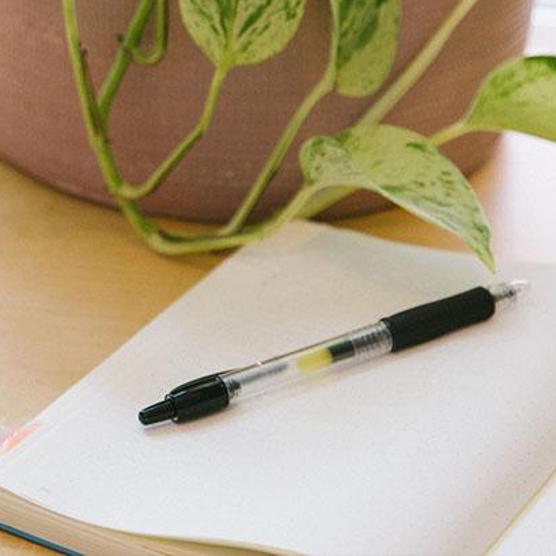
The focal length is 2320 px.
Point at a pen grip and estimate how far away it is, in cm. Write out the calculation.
Location: (439, 317)
Edges: (390, 335), (494, 299)
Apparent size = √((494 − 390)² + (335 − 299)²) = 110 px
Actual size ≈ 3.4 cm
Depth = focal length × actual size / apparent size = 2320 × 3.4 / 110 = 71.7 cm
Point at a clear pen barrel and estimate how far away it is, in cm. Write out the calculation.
Location: (309, 360)
Edges: (226, 386), (389, 335)
Apparent size = √((389 − 226)² + (386 − 335)²) = 171 px
Actual size ≈ 5.2 cm
Depth = focal length × actual size / apparent size = 2320 × 5.2 / 171 = 70.5 cm
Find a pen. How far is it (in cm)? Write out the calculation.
Location: (335, 354)
Edges: (139, 419), (528, 283)
Apparent size = √((528 − 139)² + (419 − 283)²) = 412 px
Actual size ≈ 12.5 cm
Depth = focal length × actual size / apparent size = 2320 × 12.5 / 412 = 70.4 cm
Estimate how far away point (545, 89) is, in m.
0.71
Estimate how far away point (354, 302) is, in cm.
74.3
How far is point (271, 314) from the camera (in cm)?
73.6
